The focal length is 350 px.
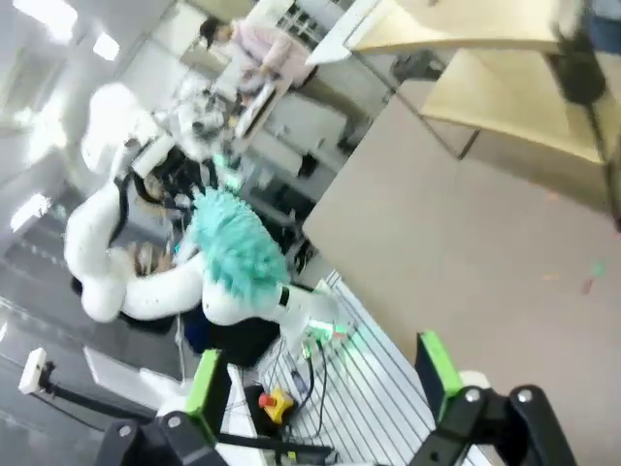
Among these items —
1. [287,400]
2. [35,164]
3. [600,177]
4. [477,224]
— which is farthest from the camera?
[35,164]

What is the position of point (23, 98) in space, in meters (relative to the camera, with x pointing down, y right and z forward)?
(-1.171, -2.379, 2.007)

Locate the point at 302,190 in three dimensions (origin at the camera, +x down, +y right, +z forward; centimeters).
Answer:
(-38.8, -7.1, 273.4)

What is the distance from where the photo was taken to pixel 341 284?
104.9 cm

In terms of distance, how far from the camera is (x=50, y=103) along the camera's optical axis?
8.610ft

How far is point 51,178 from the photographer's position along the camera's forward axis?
150.13 inches

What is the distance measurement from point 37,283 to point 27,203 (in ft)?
3.573

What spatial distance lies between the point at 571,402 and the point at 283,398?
771 mm

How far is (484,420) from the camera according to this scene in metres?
0.084

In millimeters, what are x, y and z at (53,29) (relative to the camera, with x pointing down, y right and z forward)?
(-1627, -1990, 1802)

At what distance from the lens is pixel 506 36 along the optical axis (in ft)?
0.827

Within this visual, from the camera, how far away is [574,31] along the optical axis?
189 mm

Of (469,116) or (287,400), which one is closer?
(469,116)

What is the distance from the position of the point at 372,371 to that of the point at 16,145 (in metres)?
3.466

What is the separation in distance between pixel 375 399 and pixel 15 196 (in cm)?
403.6

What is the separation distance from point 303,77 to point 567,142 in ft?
6.647

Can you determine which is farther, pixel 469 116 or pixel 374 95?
pixel 374 95

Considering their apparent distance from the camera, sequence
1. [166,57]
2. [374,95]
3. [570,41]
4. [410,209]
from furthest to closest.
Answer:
[166,57] → [374,95] → [410,209] → [570,41]

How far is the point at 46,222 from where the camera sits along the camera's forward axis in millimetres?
3612

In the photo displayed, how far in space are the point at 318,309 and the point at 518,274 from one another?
1.912 feet

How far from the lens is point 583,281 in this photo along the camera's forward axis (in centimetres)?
39.8

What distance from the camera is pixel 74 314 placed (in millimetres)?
3117
